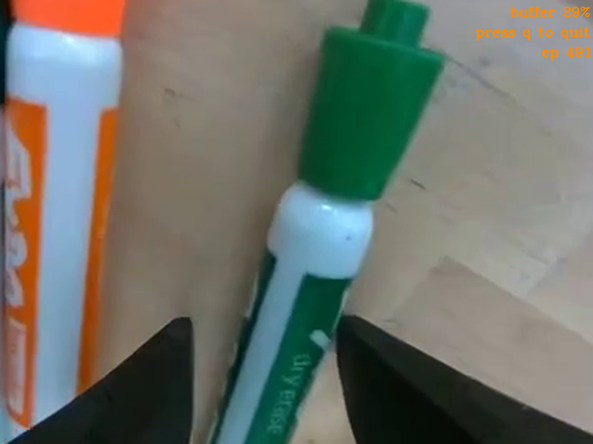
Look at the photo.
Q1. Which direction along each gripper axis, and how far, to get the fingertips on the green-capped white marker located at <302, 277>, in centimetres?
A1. Right 0.2 centimeters, up 2.1 centimeters, back 1.3 centimeters

